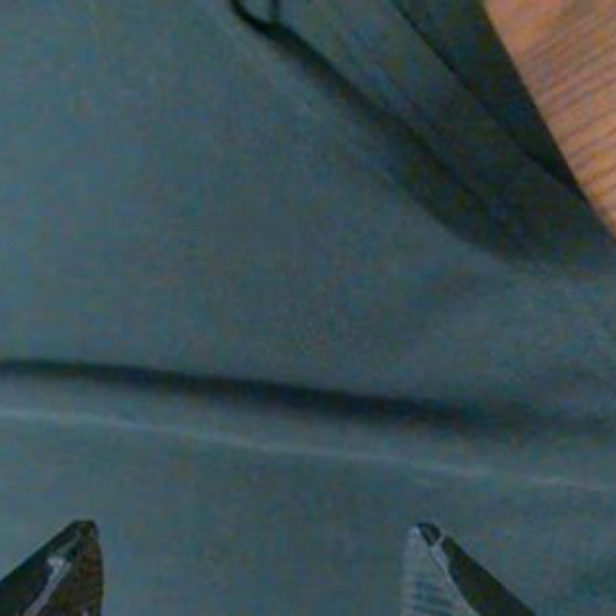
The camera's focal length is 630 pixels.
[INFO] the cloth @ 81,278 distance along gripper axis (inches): 6.6
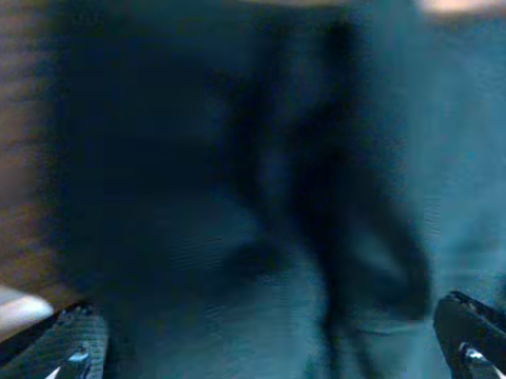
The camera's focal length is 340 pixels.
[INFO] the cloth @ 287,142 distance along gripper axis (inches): 1.6
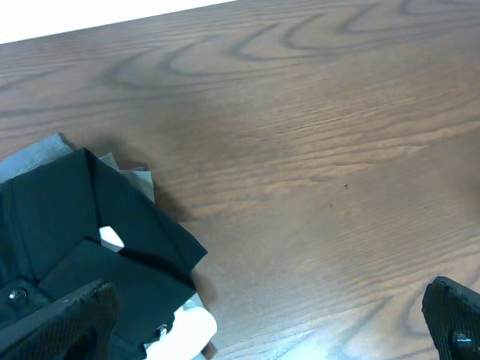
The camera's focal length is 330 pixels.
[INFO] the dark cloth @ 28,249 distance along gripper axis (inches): 5.8
